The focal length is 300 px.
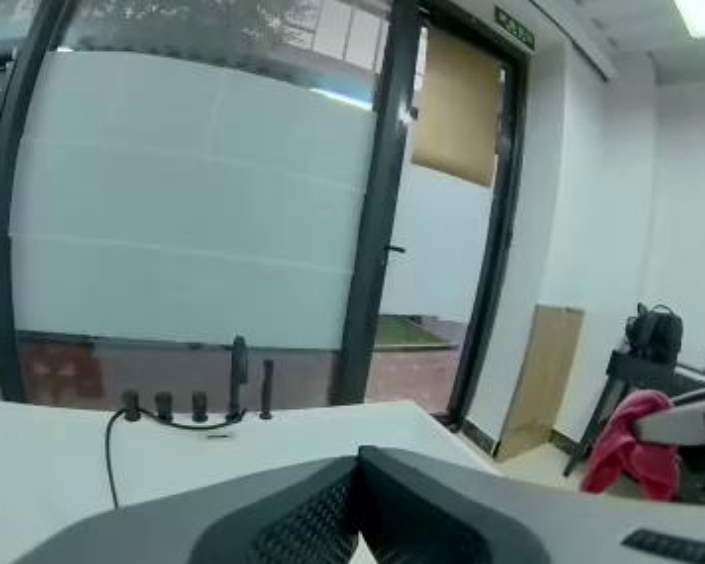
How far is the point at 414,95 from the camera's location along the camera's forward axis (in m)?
1.385

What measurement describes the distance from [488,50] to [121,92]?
1.926 meters

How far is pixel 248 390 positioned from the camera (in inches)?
51.10

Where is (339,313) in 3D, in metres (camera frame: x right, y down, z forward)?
(-0.062, 0.151, 1.415)

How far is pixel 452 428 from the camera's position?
5.815 feet

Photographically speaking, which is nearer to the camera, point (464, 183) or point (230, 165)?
point (230, 165)

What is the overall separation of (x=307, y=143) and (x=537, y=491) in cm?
136.4

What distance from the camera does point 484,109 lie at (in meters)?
1.552

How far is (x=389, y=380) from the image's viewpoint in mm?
1687

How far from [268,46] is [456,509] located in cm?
153.9

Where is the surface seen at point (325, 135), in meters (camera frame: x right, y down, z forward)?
(-0.116, -0.647, 1.256)

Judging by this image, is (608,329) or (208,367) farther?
(608,329)

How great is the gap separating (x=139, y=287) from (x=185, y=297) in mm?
190

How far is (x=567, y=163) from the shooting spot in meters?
1.425

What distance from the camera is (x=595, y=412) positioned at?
1318 mm

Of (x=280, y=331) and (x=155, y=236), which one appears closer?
(x=155, y=236)

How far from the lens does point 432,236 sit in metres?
1.550

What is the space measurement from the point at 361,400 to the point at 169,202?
4.197 feet

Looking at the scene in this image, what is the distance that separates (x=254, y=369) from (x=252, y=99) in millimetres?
1171

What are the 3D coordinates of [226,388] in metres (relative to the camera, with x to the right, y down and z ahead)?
(-0.582, 0.487, 1.258)

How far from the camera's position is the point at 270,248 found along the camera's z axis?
1.242 m
